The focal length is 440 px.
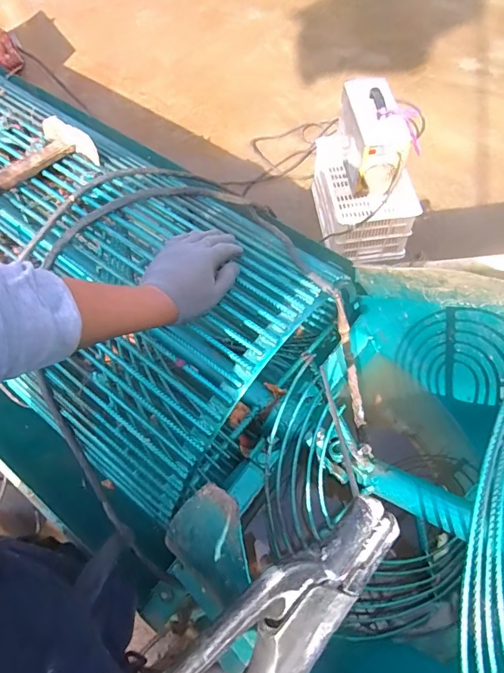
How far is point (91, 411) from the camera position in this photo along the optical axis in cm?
61.0

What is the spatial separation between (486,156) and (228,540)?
2.281 metres

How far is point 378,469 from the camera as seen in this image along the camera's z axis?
65.1cm

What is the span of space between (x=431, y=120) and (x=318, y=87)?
0.634 metres

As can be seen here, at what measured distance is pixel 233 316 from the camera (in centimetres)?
56.0

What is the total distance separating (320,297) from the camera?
603 millimetres

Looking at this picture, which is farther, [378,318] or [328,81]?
[328,81]

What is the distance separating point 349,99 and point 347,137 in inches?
5.97

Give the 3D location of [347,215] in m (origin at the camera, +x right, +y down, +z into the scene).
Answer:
(0.355, -0.451, 1.621)

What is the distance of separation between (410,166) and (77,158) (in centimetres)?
183.0

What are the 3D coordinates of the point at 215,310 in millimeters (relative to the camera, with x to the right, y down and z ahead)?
(-47, -34, 564)

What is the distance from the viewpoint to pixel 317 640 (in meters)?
0.265

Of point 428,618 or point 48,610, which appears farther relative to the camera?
point 428,618

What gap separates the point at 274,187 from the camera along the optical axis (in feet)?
6.702

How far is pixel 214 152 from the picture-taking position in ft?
7.077

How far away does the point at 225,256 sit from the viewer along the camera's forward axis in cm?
58.0

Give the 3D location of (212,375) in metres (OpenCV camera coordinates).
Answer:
(-0.049, 0.048, 0.542)

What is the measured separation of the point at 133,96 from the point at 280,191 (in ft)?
3.643

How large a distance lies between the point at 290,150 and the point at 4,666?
2225 mm

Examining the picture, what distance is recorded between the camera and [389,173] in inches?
59.25

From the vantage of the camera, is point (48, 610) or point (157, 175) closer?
point (48, 610)

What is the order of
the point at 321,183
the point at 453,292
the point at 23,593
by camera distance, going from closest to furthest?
the point at 23,593
the point at 453,292
the point at 321,183

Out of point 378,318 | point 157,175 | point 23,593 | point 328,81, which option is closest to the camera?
point 23,593
